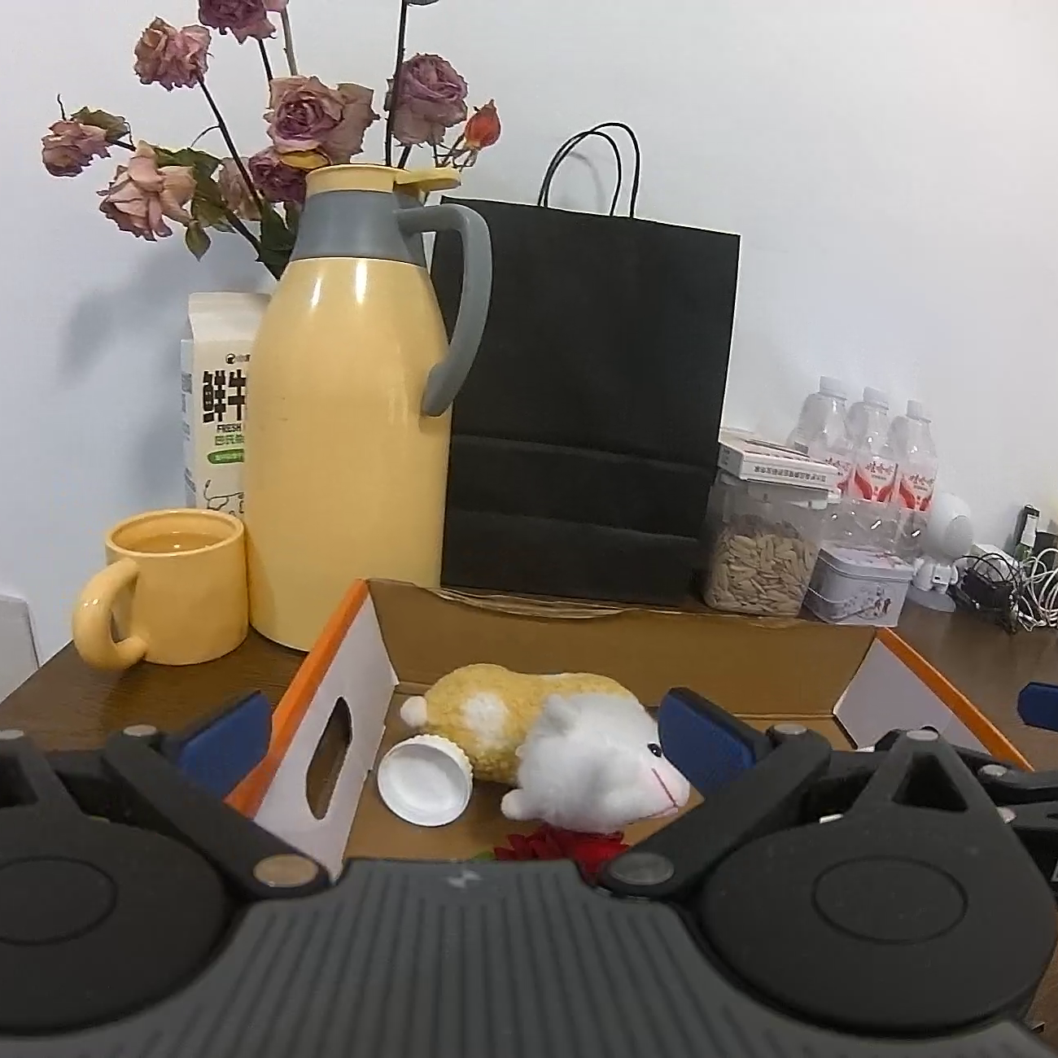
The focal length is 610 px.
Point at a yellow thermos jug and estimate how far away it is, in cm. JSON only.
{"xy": [354, 369], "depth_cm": 33.4}
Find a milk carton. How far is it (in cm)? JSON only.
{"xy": [223, 325], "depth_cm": 41.4}
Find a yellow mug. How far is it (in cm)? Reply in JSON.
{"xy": [173, 585], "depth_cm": 33.3}
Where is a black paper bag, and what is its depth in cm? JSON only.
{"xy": [589, 405], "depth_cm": 47.8}
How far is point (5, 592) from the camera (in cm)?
69.2
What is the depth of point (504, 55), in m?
0.470
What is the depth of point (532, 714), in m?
0.255
